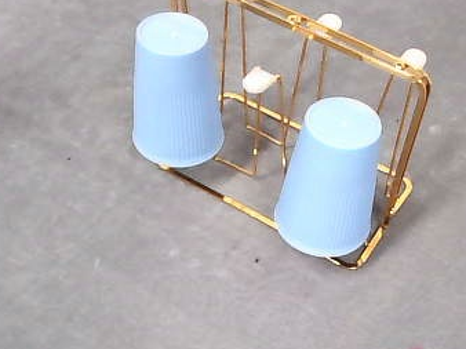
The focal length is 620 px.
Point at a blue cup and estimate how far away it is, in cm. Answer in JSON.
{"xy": [178, 126], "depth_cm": 48.6}
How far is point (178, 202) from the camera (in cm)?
57.9
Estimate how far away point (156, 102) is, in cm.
47.2
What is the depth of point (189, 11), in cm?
73.6
